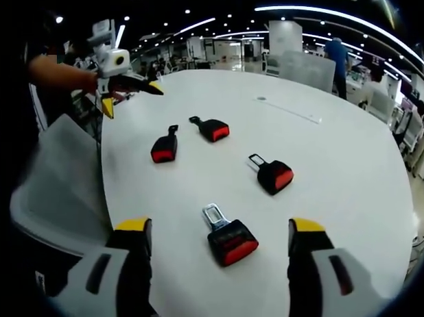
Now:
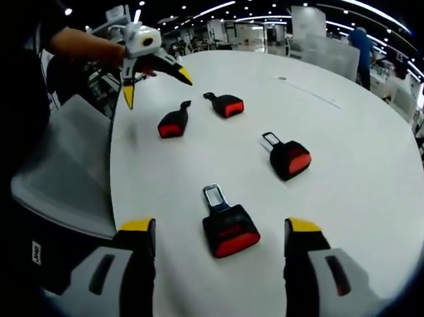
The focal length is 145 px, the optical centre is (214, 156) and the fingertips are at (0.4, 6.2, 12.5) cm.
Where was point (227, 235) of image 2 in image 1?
[231, 245]
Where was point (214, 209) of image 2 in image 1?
[215, 225]
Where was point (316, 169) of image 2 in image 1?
[300, 183]
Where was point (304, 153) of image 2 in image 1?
[287, 170]
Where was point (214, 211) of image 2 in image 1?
[215, 227]
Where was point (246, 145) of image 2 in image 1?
[234, 167]
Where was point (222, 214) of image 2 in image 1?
[223, 229]
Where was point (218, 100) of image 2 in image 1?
[204, 124]
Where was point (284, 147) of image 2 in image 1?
[269, 166]
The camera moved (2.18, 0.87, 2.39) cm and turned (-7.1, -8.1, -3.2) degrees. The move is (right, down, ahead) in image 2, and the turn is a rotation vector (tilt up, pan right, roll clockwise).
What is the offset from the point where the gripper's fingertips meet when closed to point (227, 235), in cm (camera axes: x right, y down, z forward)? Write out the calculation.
In image 1: (231, 245)
Lens distortion: significant, but it mostly cancels in the depth
Corrected for the turn = (231, 245) rotated by (7.1, 8.1, 3.2) degrees = (246, 225)
Parallax in x = 246 − 227 = 19 px
Pixels from centre = 246 − 214 = 32 px
Depth = (focal length × move right − pixels from centre × move ahead) / parallax = (145 × 2.18 − 32 × 2.39) / 19 = (316.1 − 76.48) / 19 = 239.62 / 19 = 12.6 cm
Right of the camera ≈ 1.2 cm
Down from the camera ≈ 7.7 cm
From the fingertips = (right, down, depth) − fingertips = (1.2, 7.7, 12.6) − (0.4, 6.2, 12.5) = (0.8, 1.5, 0.1) cm
Between the fingers? maybe
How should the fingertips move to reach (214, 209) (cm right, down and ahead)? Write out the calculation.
In image 1: (215, 225)
Lens distortion: small
Corrected for the turn = (215, 225) rotated by (7.1, 8.1, 3.2) degrees = (232, 205)
Parallax in x = 232 − 214 = 18 px
Pixels from centre = 232 − 214 = 18 px
Depth = (focal length × move right − pixels from centre × move ahead) / parallax = (145 × 2.18 − 18 × 2.39) / 18 = (316.1 − 43.02) / 18 = 273.08 / 18 = 15.2 cm
Right of the camera ≈ -0.1 cm
Down from the camera ≈ 5.7 cm
From the fingertips = (right, down, depth) − fingertips = (-0.1, 5.7, 15.2) − (0.4, 6.2, 12.5) = (-0.5, -0.5, 2.7) cm
Between the fingers? no
